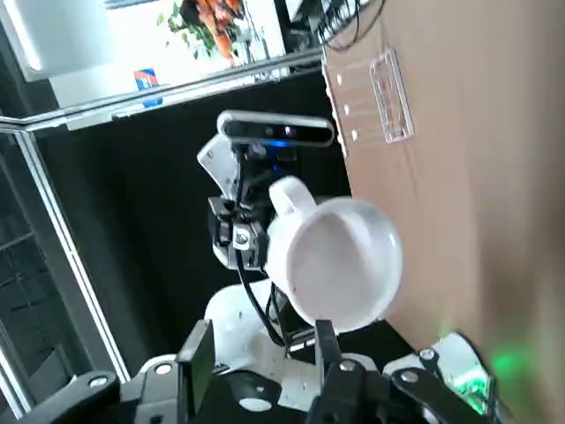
Is it the case that the white cup at pixel (340, 265) lies farther from the camera than point (346, 101)? Answer: no
What's the depth to point (215, 153) (millimetres)? No need to be exact. Spell it out. Answer: three hundred fifty millimetres
Please tell me the depth of point (337, 368) as seen from the camera. Use millimetres. No need to be exact. Spell it out. Answer: one hundred five millimetres
How far is point (526, 42) from me, looking through this camera (millimetres)? No need to be exact. Spell it out. Answer: five hundred thirty-one millimetres
What distance is point (69, 206) from the camera at (millimetres)? No need to be exact. Spell it out. Answer: one thousand three hundred seven millimetres
